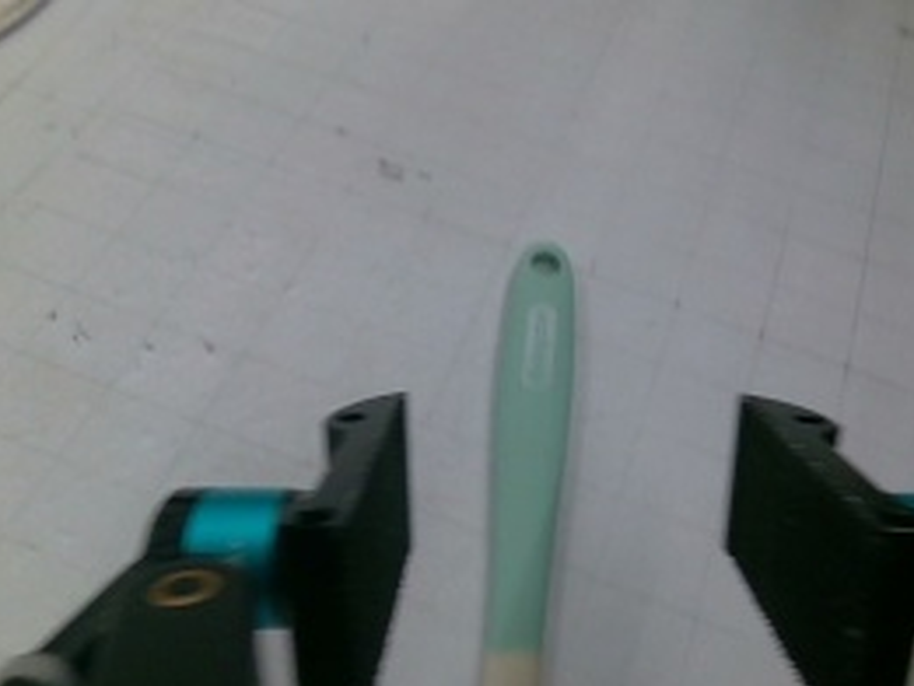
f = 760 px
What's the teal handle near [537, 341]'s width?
0.7 inches

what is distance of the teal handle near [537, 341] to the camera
7.7 inches

